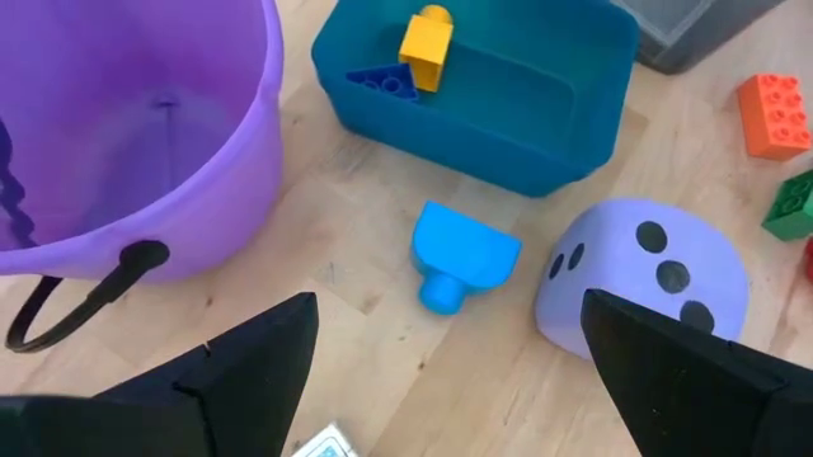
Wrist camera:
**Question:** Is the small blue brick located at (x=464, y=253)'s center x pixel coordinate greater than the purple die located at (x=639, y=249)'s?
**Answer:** No

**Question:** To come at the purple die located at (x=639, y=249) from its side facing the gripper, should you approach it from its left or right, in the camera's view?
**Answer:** Left

